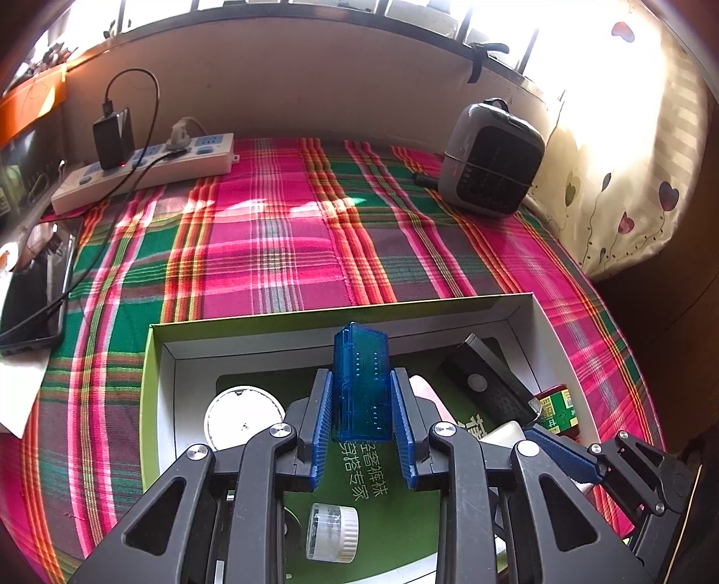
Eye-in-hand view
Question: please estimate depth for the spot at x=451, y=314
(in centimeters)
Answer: 16.4 centimeters.

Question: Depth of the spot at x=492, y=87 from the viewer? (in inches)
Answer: 13.2 inches.

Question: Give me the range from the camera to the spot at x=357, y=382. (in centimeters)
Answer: 11.6 centimeters.

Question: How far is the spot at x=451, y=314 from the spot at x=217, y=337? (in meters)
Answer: 0.134 meters.

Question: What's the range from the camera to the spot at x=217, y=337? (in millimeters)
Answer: 123 millimeters.

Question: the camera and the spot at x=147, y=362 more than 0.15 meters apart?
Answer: No.

